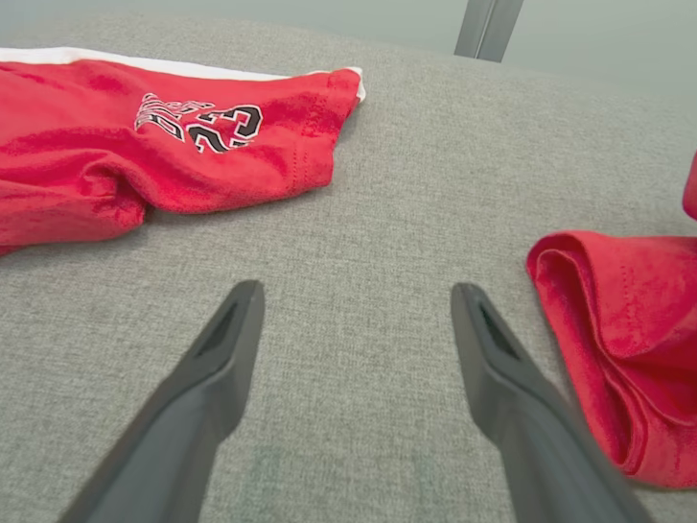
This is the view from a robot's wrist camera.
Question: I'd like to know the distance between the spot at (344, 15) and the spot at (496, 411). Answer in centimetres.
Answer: 70.7

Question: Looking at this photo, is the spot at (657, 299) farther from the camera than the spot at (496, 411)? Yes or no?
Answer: Yes

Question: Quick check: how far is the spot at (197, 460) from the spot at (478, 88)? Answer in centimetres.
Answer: 32.4

